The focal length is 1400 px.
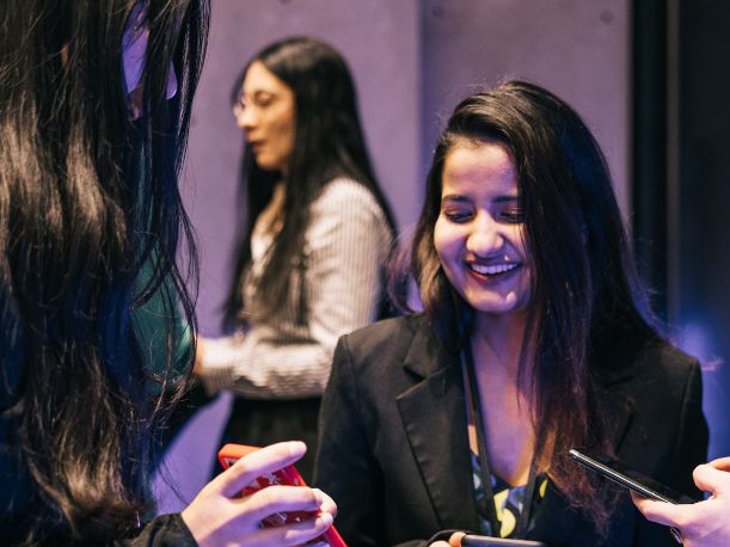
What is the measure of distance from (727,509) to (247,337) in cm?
195

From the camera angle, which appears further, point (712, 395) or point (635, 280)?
point (712, 395)

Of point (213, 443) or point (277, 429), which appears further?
point (213, 443)

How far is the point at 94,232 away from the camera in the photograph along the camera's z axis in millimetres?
1315

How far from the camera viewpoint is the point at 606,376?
6.67ft

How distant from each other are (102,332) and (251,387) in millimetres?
1947

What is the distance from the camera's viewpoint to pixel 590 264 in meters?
2.07

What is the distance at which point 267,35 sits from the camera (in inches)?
197

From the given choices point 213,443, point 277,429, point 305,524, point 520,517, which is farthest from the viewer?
point 213,443

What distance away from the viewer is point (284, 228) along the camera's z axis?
3377mm

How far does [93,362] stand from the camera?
4.33ft

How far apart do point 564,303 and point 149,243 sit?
759 millimetres

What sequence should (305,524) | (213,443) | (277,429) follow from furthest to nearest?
1. (213,443)
2. (277,429)
3. (305,524)

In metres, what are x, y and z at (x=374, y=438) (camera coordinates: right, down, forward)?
(0.01, 0.24, 2.07)

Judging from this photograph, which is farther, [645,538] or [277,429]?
[277,429]

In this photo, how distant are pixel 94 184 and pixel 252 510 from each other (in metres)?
0.34

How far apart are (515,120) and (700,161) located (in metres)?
3.49

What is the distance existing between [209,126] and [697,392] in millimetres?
3196

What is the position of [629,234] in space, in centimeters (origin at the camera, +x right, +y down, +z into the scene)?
(40, -6, 213)

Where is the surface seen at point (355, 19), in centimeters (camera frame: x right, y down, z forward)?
(-3, -88, 500)

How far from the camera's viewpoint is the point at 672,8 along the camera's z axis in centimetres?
531

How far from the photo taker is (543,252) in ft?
6.61

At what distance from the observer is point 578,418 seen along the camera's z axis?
6.45 feet
